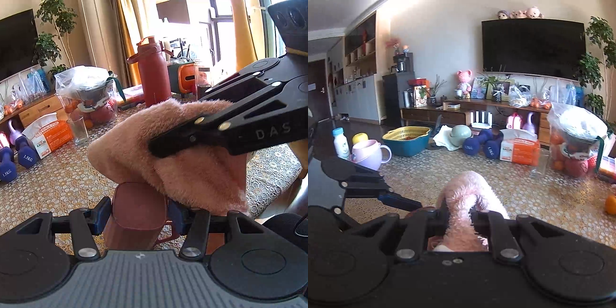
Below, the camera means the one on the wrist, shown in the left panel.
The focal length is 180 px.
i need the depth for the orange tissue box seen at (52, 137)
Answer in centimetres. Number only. 46.6
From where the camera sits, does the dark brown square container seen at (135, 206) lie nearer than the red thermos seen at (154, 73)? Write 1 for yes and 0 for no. 1
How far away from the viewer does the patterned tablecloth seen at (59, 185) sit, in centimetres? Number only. 35.7
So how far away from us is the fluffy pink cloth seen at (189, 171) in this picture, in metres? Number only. 0.125
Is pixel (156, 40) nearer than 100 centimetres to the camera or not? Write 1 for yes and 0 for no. 1
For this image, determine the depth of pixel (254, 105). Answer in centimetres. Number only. 9.0
